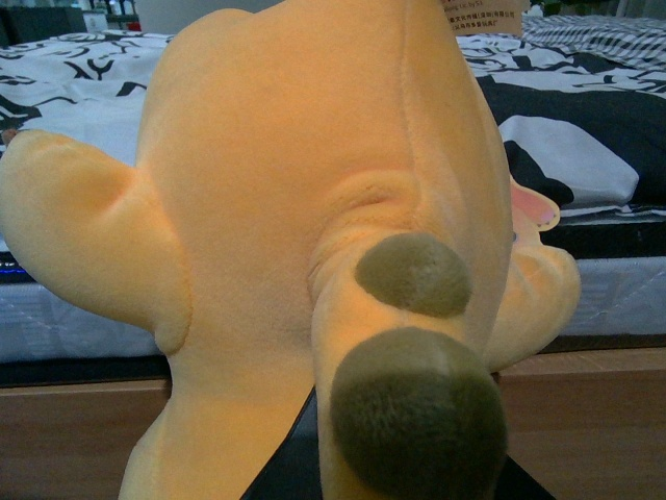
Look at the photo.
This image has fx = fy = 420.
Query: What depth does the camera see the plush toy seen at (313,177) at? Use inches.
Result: 3.7
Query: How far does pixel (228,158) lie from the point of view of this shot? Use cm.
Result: 10.1
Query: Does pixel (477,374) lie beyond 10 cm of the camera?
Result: No
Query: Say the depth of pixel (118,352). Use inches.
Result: 9.2
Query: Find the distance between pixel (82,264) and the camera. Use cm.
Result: 11.0
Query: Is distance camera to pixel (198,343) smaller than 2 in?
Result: No
